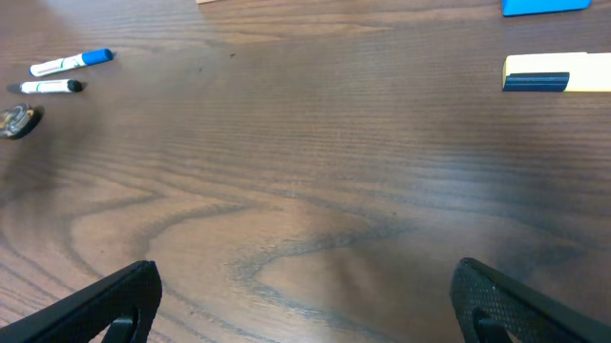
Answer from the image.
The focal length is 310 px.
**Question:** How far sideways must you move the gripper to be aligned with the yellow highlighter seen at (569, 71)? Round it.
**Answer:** About 6 in to the right, I think.

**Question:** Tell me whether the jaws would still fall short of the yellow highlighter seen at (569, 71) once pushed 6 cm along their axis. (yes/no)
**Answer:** Yes

